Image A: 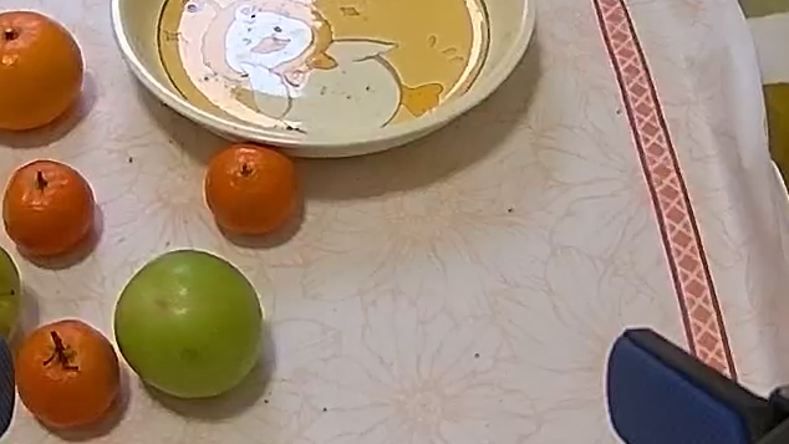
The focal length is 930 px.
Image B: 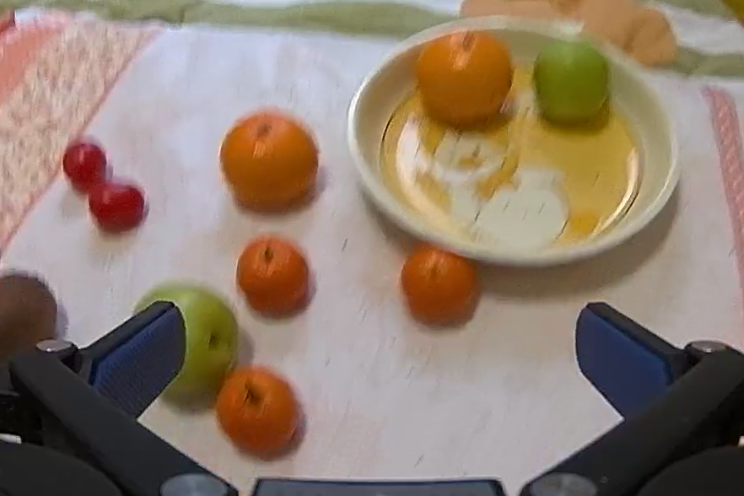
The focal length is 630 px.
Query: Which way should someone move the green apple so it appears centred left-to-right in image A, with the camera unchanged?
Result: right
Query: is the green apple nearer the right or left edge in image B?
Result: right
